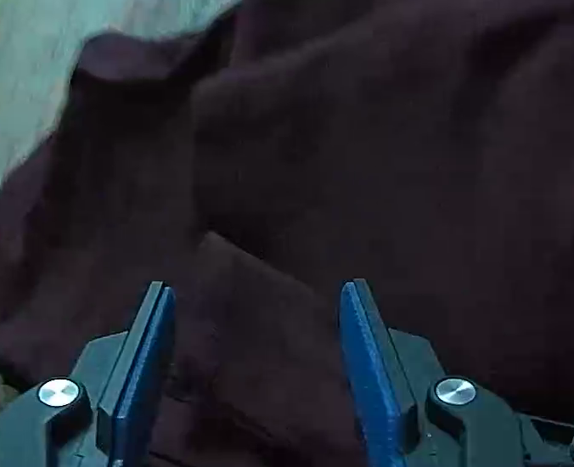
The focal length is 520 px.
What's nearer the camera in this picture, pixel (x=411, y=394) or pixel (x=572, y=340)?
pixel (x=411, y=394)

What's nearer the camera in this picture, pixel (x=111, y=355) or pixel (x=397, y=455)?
pixel (x=397, y=455)

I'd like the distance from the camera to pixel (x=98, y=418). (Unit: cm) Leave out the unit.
8

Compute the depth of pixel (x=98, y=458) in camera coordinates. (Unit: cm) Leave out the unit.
7

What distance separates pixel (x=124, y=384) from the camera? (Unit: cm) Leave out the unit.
9

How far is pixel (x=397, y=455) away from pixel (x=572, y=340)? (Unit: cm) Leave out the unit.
7

